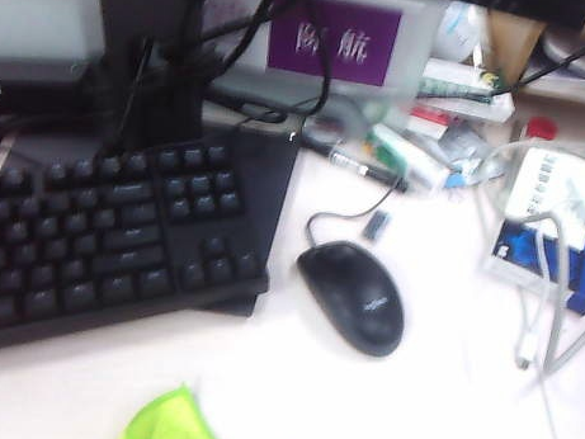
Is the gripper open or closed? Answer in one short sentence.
The gripper's state can't be told, because no fingers or jaws can be clearly made out in the photo.

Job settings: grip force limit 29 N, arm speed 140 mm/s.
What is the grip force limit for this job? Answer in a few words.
29 N

Give me the depth of pixel (538,377). Use millimetres. Roughly is fine.
439 mm.

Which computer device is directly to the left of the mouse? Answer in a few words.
A black keyboard

From this vantage point, how far off is the black keyboard at (84,236) in millimetres? Roughly is fine.
429 mm.

How far is pixel (558,272) from where the picture was taken in millimetres? Roughly is fine.
473 mm.

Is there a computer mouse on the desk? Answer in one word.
Yes

